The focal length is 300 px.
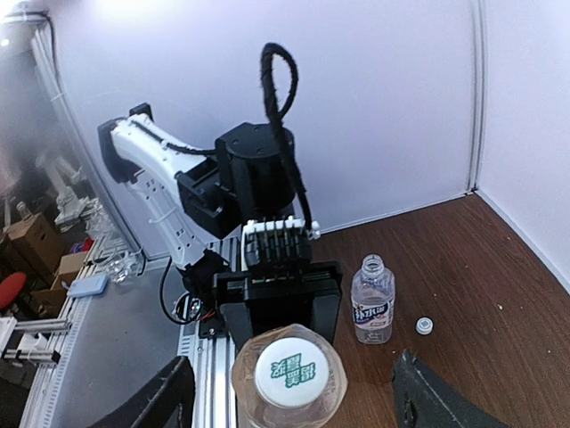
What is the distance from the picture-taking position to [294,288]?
212 mm

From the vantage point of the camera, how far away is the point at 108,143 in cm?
39.3

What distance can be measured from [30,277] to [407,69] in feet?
9.450

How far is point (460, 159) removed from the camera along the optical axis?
0.765 meters

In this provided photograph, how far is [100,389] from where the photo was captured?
1.598 ft

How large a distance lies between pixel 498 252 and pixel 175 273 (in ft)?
2.634

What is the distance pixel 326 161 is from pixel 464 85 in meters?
0.424

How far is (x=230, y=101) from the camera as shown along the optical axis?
0.609 m

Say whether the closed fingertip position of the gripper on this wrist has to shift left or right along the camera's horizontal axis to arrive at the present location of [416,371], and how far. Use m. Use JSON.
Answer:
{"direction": "right", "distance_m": 0.036}

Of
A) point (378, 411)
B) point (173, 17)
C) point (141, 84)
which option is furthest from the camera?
point (141, 84)

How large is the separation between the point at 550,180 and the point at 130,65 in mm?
936

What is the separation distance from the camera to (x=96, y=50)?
493mm

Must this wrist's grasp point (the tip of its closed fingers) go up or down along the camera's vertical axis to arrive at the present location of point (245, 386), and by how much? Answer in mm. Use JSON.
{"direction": "down", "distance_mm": 34}

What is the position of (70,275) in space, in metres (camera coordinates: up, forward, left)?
(-0.357, 1.388, 1.245)

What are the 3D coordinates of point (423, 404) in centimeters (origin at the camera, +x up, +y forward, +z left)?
(-5.4, 6.8, -3.8)

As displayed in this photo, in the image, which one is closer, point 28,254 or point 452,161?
point 452,161

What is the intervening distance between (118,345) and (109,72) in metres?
0.615

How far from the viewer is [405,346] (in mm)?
473

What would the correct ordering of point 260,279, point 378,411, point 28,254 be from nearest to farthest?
point 260,279
point 378,411
point 28,254

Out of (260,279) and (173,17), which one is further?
(173,17)

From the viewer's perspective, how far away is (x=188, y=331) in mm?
593

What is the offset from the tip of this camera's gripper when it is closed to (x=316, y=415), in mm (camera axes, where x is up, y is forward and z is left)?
(-45, 33, -12)

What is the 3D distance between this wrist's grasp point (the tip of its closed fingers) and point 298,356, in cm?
2.5

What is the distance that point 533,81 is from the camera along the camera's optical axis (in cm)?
45.8

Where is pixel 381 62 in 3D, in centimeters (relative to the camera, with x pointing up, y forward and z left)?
(33.4, 60.0, -20.6)

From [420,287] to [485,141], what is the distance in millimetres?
461
